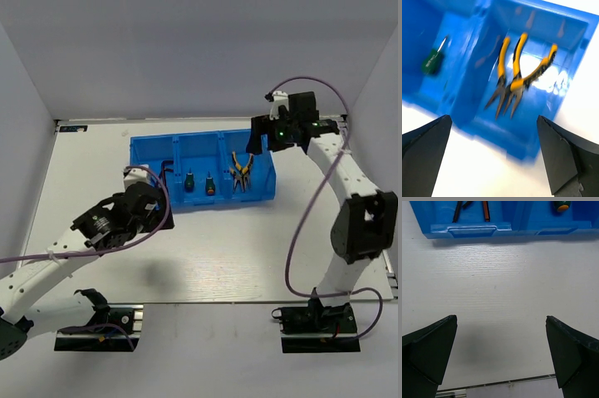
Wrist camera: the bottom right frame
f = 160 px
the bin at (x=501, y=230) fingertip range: 176mm
